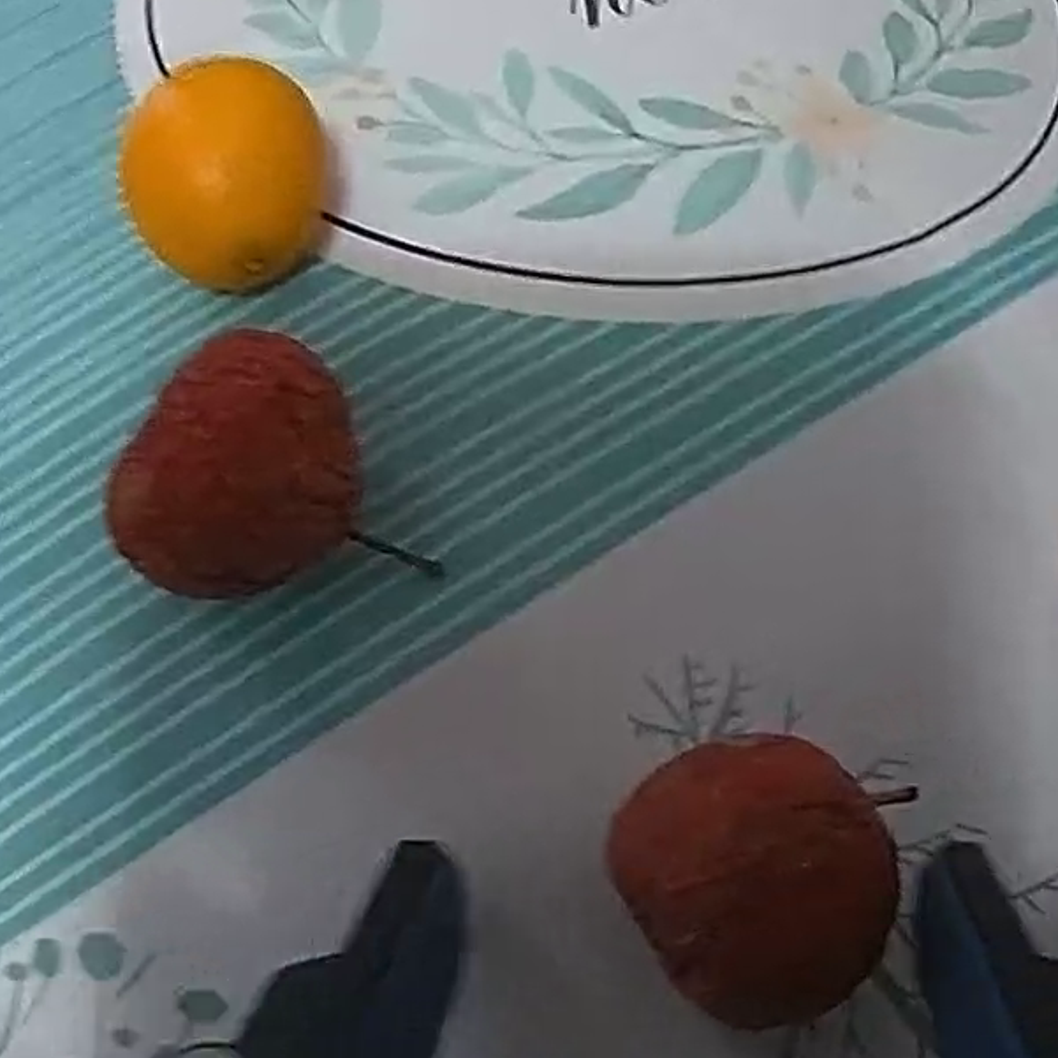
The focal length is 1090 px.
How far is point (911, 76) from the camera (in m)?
0.18
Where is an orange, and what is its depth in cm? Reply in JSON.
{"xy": [224, 146], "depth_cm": 13.1}
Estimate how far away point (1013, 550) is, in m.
0.15
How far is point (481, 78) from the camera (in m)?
0.17
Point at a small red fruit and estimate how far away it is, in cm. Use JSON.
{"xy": [752, 861], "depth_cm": 10.5}
